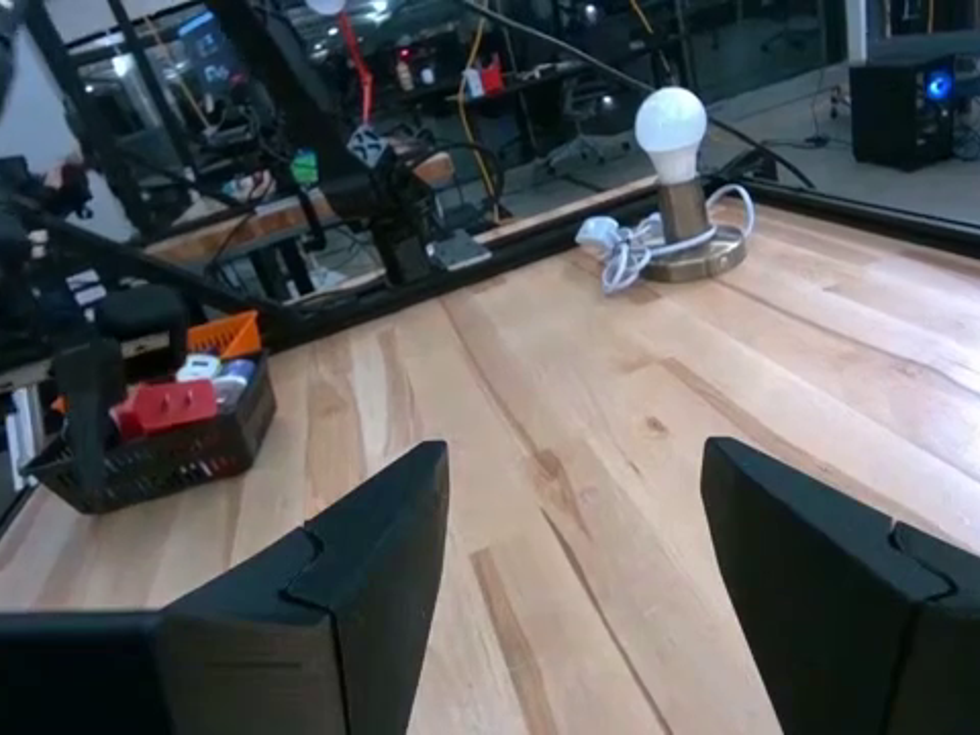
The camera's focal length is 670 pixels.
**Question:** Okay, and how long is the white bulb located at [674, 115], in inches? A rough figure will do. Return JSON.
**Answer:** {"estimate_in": 3}

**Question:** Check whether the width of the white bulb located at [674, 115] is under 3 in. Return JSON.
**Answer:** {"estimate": true}

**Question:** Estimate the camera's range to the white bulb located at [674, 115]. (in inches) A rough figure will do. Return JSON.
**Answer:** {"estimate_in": 23}

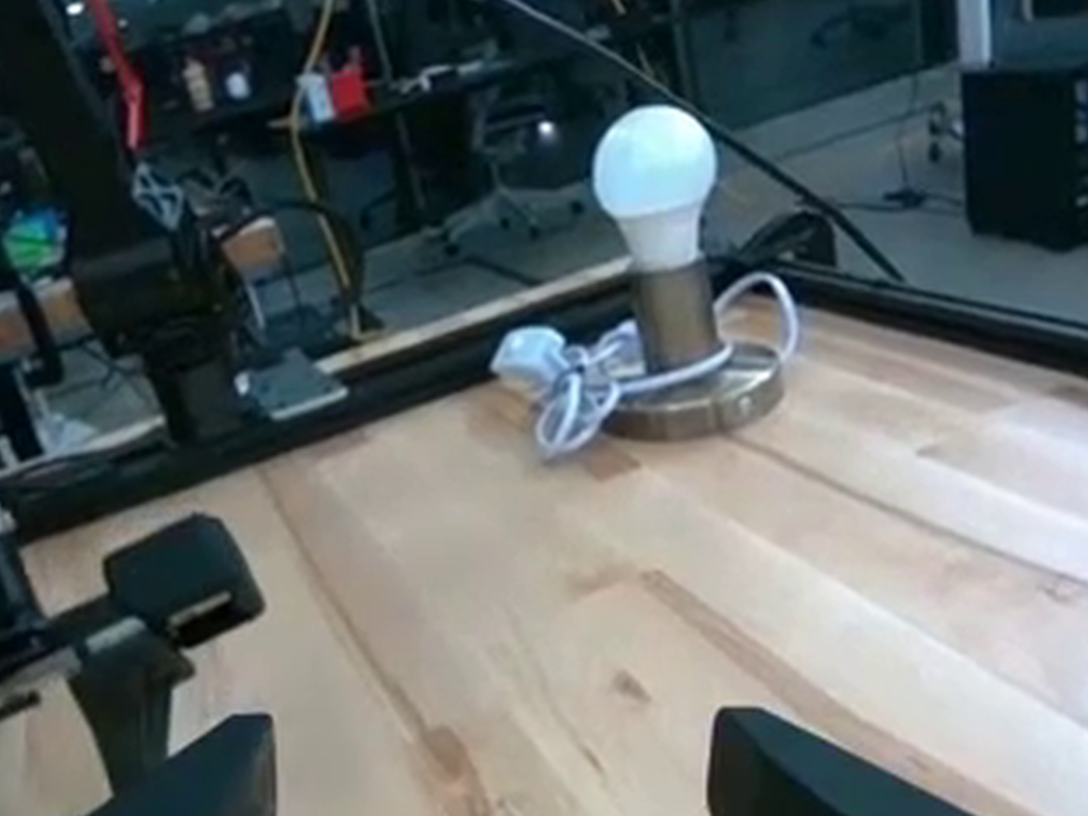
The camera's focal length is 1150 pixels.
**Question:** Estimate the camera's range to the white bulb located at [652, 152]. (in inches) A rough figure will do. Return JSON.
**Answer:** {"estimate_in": 23}

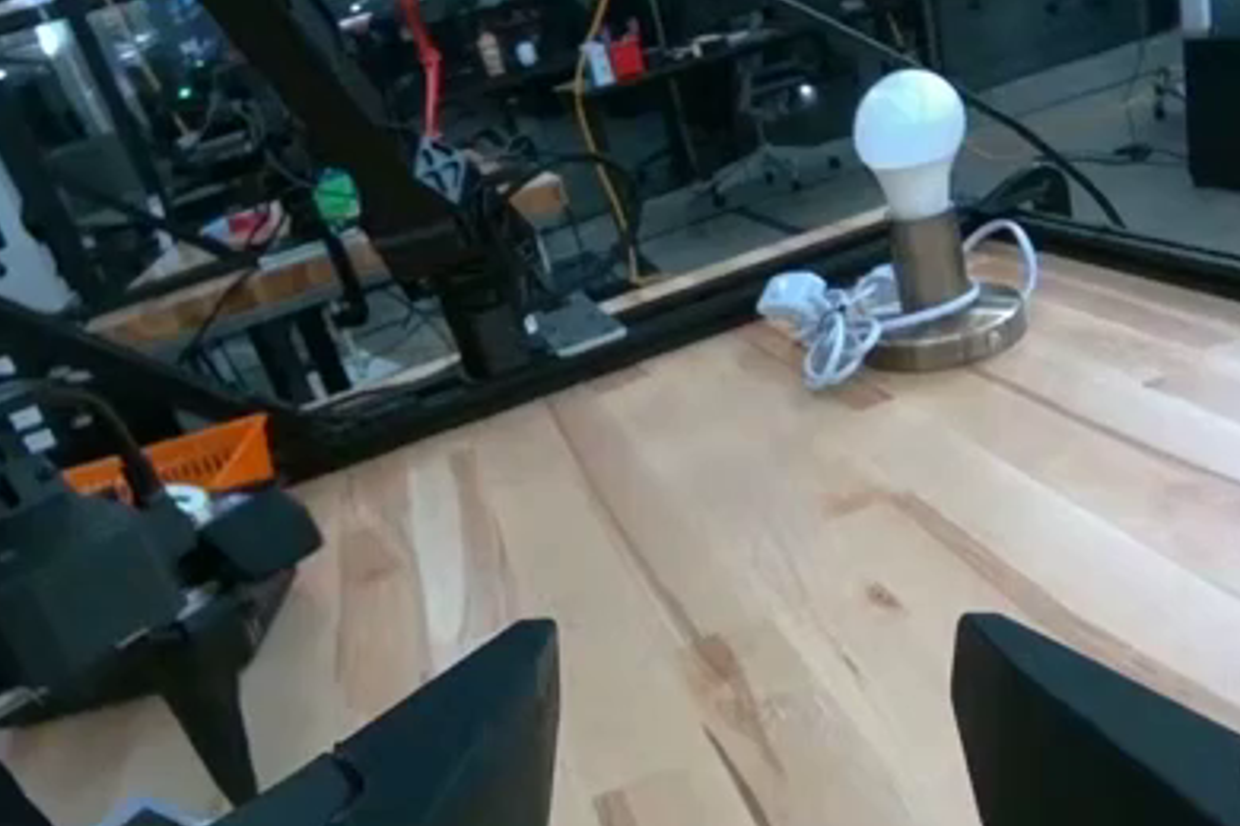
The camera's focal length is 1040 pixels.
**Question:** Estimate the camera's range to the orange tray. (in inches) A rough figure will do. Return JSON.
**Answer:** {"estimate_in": 23}

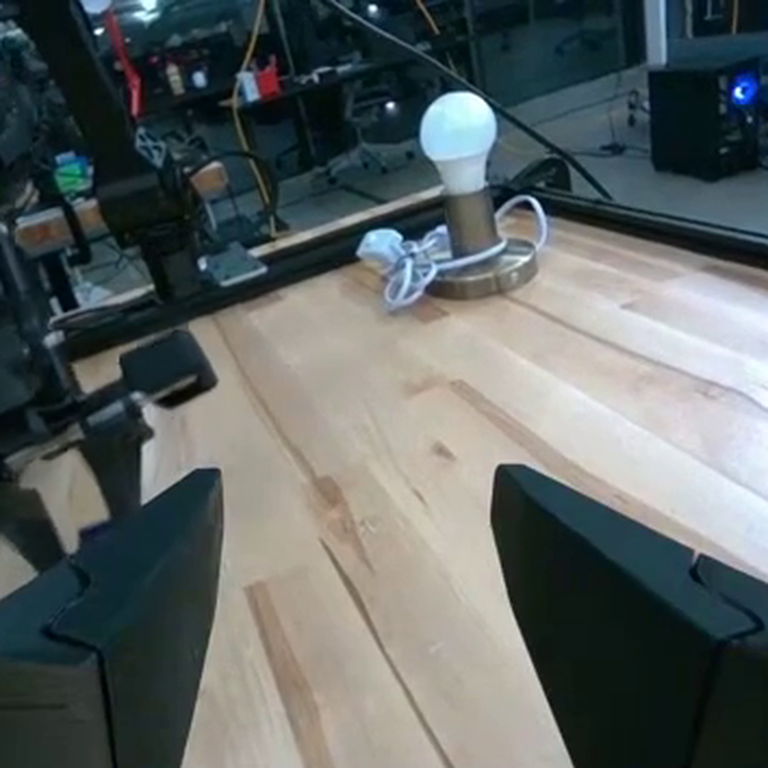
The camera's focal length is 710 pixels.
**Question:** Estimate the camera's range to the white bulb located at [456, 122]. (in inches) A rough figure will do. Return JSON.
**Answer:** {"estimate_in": 23}

